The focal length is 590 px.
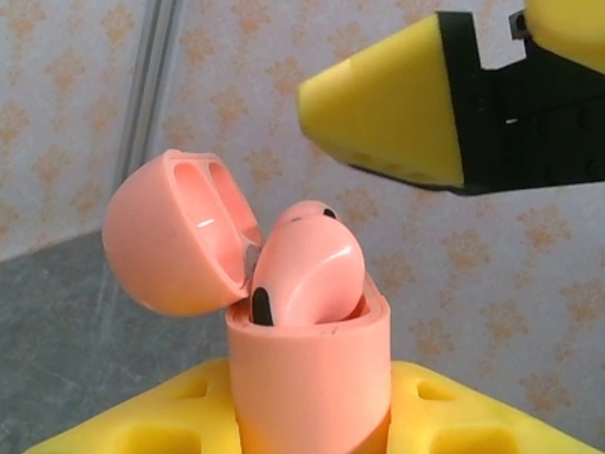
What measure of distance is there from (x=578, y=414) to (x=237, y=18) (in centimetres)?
63.0

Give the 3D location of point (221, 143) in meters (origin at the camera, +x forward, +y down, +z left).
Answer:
(0.806, -0.115, 0.111)

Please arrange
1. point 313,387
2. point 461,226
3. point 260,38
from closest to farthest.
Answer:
point 313,387 < point 461,226 < point 260,38

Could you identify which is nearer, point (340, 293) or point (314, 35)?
point (340, 293)

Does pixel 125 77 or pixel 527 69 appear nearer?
pixel 527 69

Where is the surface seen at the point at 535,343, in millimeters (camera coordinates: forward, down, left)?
(688, 133, -268)

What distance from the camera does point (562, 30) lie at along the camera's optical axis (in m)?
0.083

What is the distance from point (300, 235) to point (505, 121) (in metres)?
0.146

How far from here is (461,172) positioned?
189mm

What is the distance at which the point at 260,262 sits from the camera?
3.01 inches

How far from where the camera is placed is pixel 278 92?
0.752 meters

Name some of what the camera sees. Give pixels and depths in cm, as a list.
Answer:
- coral case (307, 433): 6.9 cm

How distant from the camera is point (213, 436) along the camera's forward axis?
69mm

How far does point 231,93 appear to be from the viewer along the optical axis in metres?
0.781

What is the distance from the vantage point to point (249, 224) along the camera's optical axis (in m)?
0.088

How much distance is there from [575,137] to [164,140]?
734 millimetres

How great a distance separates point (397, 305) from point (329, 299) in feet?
2.265

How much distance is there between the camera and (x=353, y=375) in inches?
2.69
